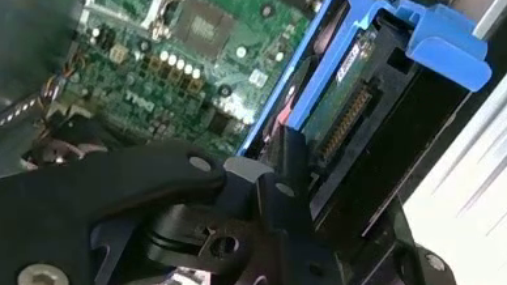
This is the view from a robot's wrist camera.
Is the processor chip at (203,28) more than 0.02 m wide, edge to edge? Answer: Yes.
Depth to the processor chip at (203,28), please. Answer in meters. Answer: 0.416 m, roughly.
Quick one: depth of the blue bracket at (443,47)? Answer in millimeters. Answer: About 118 mm.
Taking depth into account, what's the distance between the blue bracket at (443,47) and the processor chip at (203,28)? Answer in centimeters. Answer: 33.5 cm
